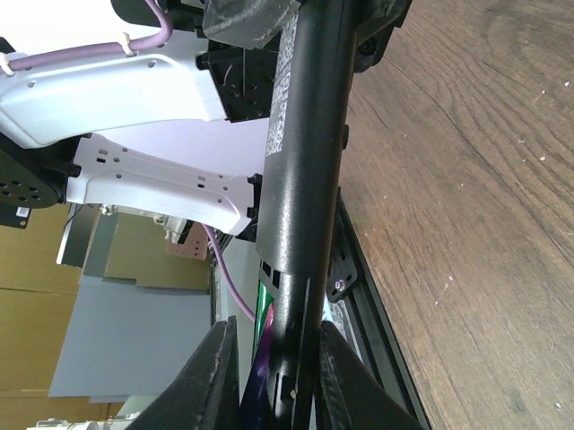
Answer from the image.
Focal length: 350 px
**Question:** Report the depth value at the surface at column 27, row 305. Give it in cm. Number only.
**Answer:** 255.2

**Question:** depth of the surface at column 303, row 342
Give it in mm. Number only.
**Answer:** 77

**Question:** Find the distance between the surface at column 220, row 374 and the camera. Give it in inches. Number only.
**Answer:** 2.7

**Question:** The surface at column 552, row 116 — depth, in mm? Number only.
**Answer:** 284

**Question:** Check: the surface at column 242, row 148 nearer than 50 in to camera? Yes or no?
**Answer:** yes

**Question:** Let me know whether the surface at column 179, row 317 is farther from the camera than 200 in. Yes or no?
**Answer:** no

